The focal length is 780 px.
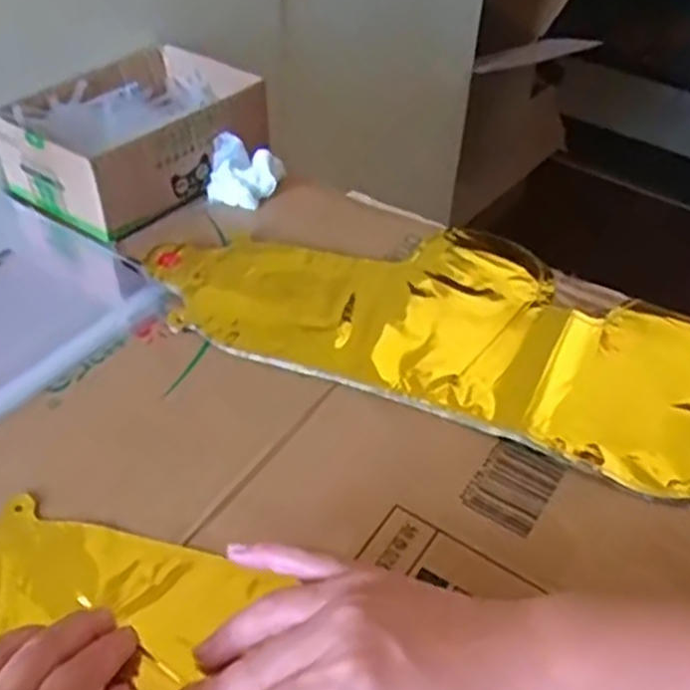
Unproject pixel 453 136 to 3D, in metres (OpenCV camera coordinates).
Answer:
(0.197, -0.378, 1.417)

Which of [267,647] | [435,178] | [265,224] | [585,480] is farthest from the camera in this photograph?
[435,178]

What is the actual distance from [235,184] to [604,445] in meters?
0.35

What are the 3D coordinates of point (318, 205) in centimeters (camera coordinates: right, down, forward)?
(-2.1, -11.1, 61.9)

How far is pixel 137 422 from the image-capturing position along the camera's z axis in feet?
1.52

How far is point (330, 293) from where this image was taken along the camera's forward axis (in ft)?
1.75

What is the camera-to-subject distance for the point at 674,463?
0.45m

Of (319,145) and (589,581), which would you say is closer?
(589,581)

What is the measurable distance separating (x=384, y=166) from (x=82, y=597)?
1274mm

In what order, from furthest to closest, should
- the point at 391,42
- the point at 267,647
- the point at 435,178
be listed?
1. the point at 435,178
2. the point at 391,42
3. the point at 267,647

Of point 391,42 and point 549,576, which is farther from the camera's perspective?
point 391,42

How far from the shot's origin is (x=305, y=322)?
519 mm

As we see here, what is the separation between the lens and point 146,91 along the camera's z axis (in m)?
0.71

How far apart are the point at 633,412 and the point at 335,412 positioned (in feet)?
0.59

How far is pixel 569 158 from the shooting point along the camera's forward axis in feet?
7.11

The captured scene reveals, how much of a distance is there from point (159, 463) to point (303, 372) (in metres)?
0.10

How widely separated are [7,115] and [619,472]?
0.49m

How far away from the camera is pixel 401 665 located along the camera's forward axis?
291mm

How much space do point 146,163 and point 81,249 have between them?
0.10 m

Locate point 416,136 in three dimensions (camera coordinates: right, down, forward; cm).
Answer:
(13.4, -38.9, 145.8)

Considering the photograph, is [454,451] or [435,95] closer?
[454,451]

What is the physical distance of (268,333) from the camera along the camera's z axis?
20.22 inches

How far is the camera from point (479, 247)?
1.966ft
